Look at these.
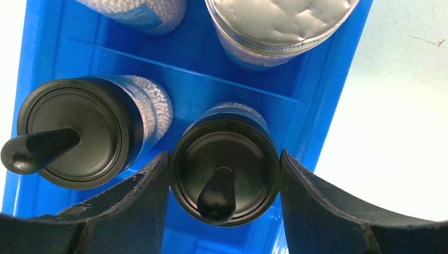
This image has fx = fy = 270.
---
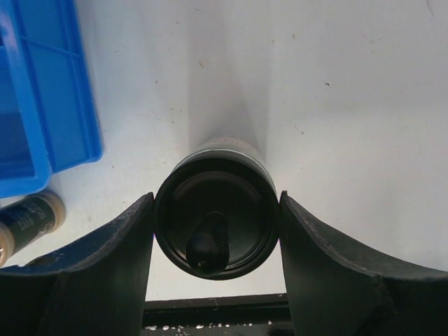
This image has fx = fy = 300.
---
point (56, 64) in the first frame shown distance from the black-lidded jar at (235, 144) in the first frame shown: 14 cm.
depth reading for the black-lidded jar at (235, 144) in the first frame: 14 cm.
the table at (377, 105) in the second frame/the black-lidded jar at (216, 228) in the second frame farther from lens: The table.
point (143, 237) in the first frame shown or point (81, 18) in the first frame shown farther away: Point (81, 18) in the first frame shown.
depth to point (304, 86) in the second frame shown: 24 cm.
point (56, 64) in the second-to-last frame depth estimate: 18 cm.
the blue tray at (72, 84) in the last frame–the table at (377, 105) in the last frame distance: 24 cm.
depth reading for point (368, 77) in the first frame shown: 24 cm.
